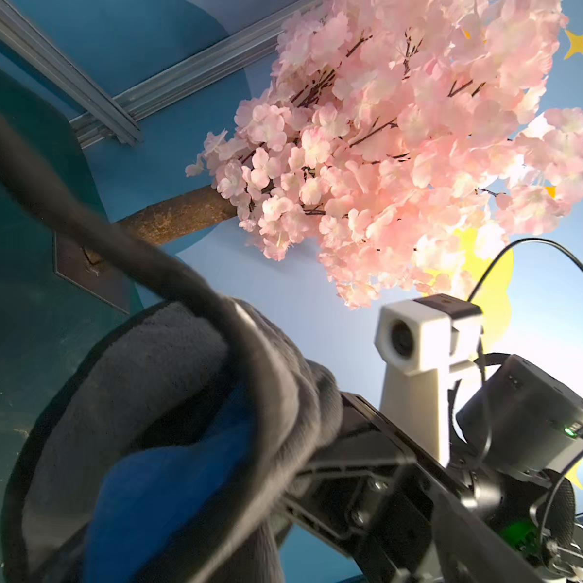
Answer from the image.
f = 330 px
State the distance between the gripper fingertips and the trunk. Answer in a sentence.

The Euclidean distance from the gripper fingertips to the trunk is 418 mm.

